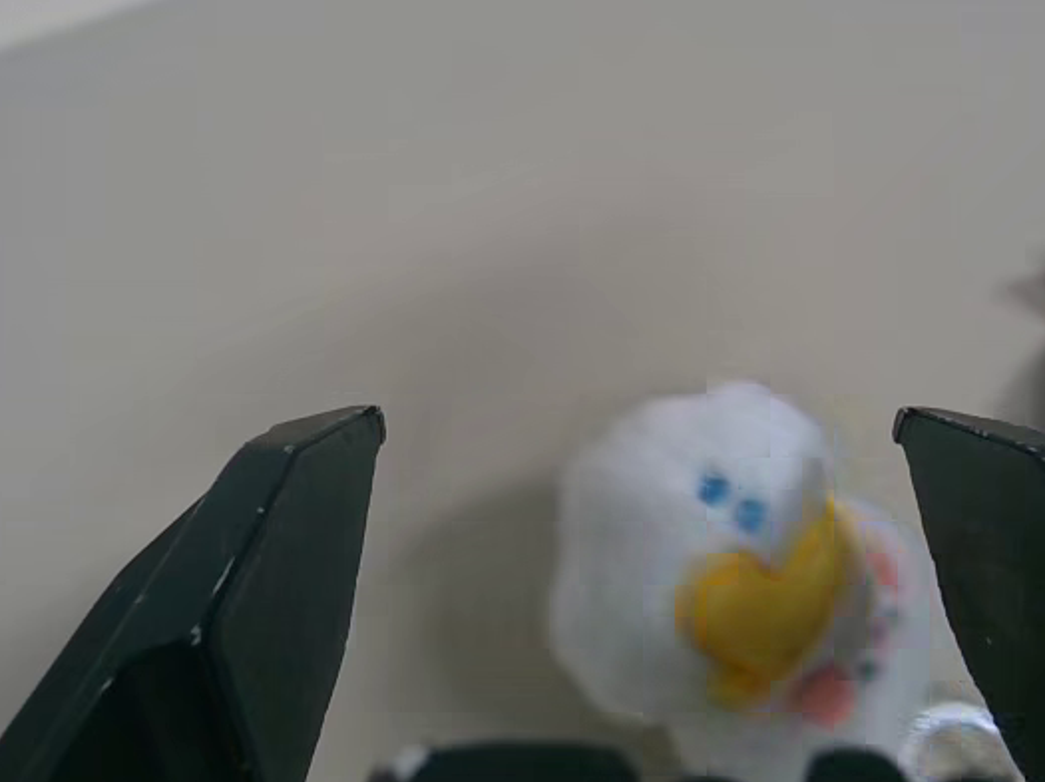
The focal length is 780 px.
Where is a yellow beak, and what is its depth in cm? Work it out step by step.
Pixel: (753, 615)
Edges: (696, 647), (849, 574)
Size in the image = √((849 - 696)² + (647 - 574)²) = 170 px
Real size ≈ 2.7 cm
Depth = focal length · real size / size in the image = 780 · 2.7 / 170 = 12.4 cm
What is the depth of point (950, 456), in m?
0.093
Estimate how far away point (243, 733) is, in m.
0.062
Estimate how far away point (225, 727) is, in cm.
6.1
